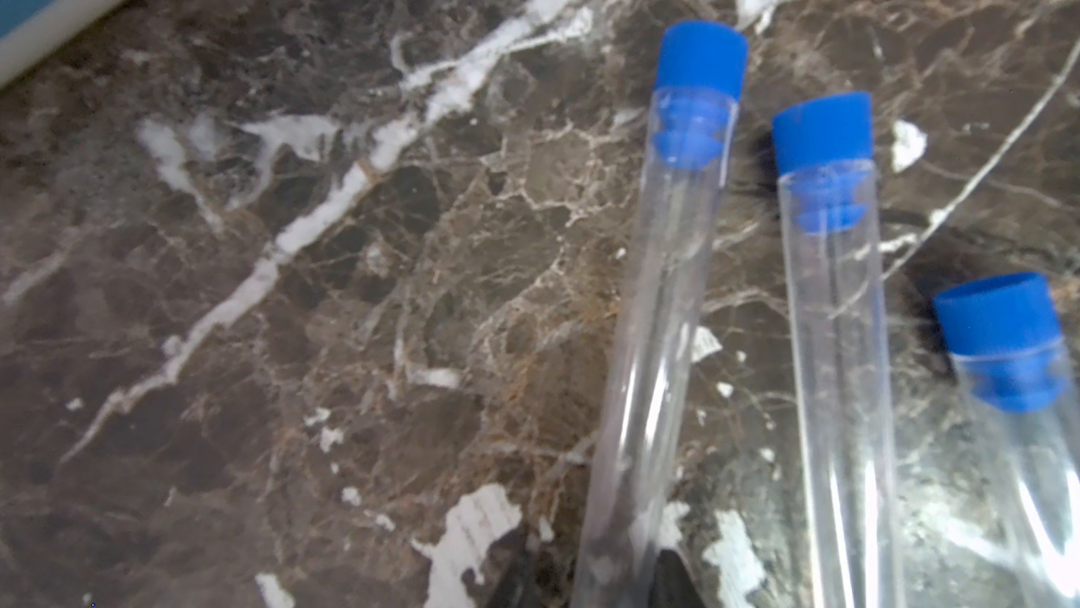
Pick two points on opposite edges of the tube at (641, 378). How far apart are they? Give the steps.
True span ≈ 1.5 cm
Edge pixels: (610, 373), (686, 386)
Span in the image = √((686 - 610)² + (386 - 373)²) = 77 px
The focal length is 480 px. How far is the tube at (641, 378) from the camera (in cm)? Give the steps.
Distance from the camera = focal length × true span / span in the image = 480 × 1.5 / 77 = 9.4 cm
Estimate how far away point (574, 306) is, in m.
0.097
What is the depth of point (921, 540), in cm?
9.3
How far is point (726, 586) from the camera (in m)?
0.096
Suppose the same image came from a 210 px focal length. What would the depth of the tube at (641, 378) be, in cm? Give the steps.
Distance from the camera = focal length × true span / span in the image = 210 × 1.5 / 77 = 4.1 cm
